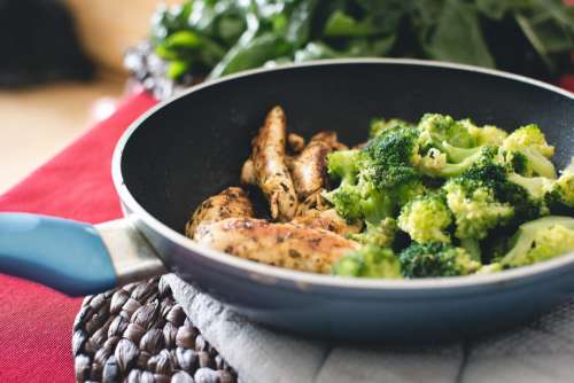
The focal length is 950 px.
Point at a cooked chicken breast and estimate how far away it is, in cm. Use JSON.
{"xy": [276, 243], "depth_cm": 52.2}
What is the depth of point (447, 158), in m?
0.619
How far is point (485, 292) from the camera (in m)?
0.463
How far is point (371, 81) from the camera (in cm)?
72.9
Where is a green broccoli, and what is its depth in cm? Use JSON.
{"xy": [493, 197], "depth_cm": 56.3}
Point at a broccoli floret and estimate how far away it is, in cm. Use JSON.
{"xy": [375, 176], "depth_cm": 59.8}
